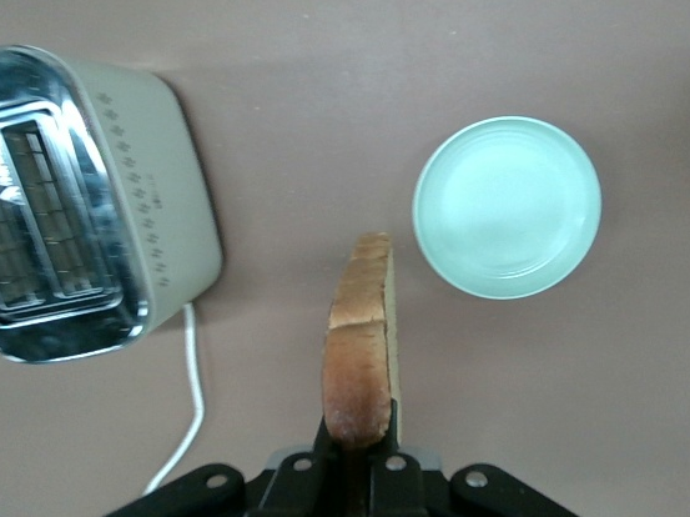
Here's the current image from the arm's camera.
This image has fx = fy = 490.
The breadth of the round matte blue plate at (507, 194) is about 203 millimeters.
